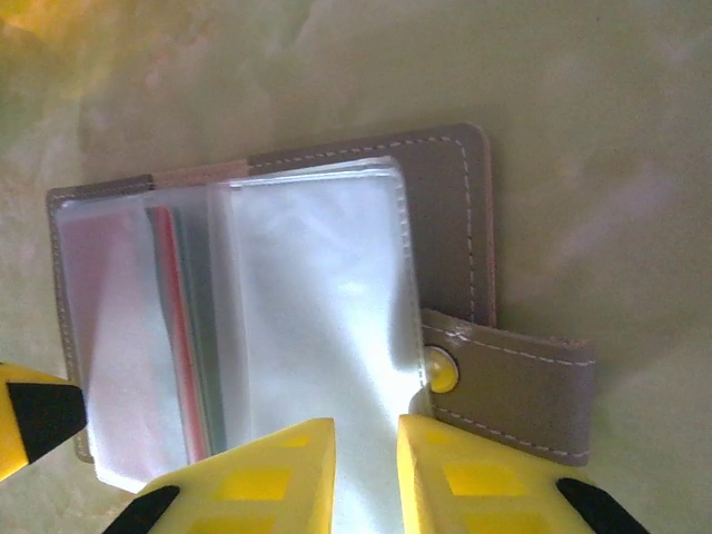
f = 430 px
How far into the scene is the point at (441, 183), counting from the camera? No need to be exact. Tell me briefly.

I'd estimate 9 centimeters.

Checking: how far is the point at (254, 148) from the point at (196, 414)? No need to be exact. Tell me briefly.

It comes to 8 centimeters.

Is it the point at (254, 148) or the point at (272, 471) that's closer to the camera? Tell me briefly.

Going with the point at (272, 471).

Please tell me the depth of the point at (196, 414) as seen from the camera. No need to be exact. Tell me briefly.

Somewhere near 12 centimeters.

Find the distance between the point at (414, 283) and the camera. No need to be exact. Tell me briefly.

9 centimeters or so.

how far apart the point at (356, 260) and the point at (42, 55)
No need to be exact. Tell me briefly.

16 centimeters

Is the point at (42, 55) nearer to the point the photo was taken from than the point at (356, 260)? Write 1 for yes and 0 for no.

0

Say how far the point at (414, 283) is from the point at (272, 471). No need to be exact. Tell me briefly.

Straight line: 4 centimeters.

